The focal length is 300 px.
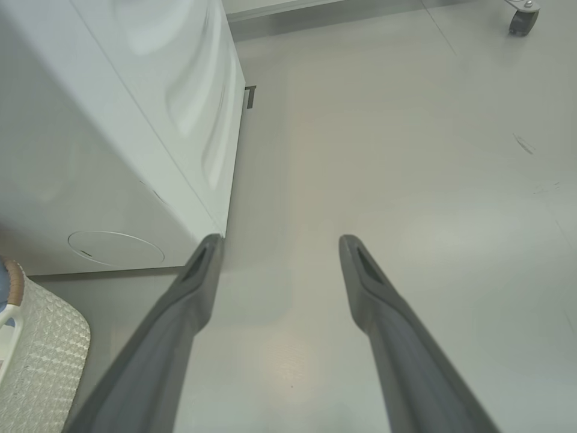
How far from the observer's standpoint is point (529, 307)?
12.54 inches

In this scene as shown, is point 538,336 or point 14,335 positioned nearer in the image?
point 14,335

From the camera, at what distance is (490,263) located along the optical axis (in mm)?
359

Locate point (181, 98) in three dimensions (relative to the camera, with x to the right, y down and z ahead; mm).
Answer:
(-121, -132, 335)

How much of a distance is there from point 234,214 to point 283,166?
124 millimetres

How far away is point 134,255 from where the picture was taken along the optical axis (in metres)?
0.342

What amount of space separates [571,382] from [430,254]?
17.6 centimetres

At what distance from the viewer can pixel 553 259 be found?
13.76 inches

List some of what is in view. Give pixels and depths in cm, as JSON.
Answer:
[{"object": "small caster wheel", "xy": [522, 17], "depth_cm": 64.2}, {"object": "darker baseboard", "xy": [318, 17], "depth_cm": 87.5}]

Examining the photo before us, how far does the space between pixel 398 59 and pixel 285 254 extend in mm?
537

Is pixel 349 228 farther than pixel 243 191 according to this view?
No

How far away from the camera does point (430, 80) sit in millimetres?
613

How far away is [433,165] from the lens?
1.549ft

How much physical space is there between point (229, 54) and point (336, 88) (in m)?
0.227

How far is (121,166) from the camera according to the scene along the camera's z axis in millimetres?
228

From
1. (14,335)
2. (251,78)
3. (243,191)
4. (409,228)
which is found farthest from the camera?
(251,78)

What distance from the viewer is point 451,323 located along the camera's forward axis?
1.046ft

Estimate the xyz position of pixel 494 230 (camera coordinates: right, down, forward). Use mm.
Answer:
(258, 18, 386)
